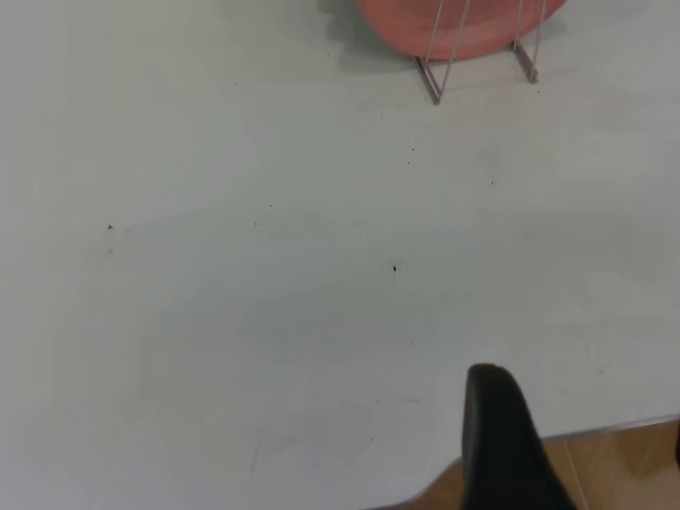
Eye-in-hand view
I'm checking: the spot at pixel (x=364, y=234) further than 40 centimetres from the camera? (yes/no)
Yes

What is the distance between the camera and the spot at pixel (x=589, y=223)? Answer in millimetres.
About 481 millimetres

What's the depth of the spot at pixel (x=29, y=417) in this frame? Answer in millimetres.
About 430 millimetres

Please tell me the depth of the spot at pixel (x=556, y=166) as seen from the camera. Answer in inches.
About 20 inches

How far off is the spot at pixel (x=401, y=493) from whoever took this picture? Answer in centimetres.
About 40 centimetres

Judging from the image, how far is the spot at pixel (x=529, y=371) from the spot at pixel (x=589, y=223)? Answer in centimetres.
About 13 centimetres

